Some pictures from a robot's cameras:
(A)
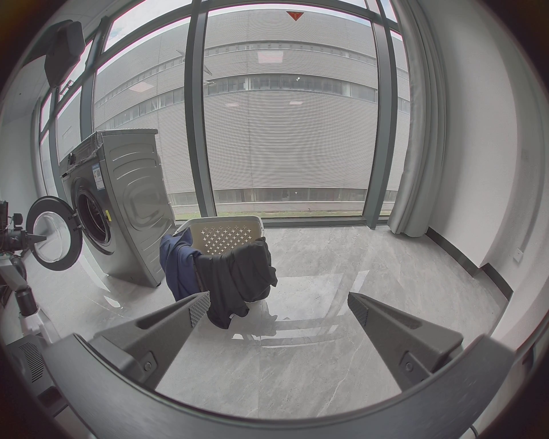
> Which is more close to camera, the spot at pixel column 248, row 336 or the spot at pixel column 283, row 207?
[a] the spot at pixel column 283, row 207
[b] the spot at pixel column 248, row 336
b
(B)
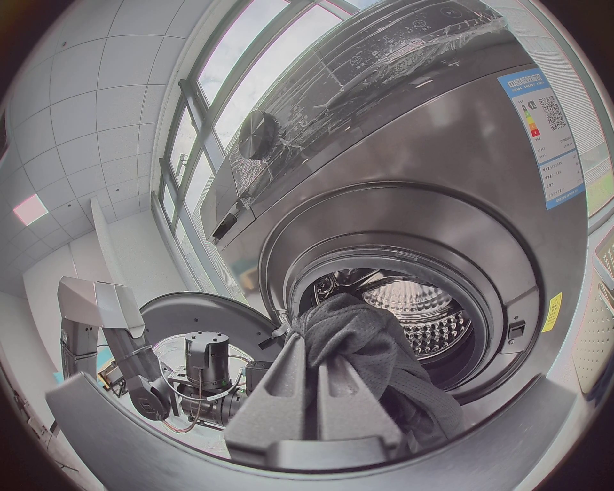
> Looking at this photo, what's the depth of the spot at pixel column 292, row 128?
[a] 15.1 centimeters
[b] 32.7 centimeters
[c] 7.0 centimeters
a
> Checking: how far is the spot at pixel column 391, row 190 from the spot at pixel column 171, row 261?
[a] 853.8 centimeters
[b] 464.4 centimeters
b
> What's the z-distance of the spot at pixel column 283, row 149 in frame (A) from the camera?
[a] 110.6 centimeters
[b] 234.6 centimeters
a
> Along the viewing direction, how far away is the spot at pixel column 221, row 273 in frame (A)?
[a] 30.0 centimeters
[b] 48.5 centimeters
b
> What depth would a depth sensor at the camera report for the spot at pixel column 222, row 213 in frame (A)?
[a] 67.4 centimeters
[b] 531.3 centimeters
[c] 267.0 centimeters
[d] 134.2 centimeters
d
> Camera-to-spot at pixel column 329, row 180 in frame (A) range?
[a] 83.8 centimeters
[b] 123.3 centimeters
b
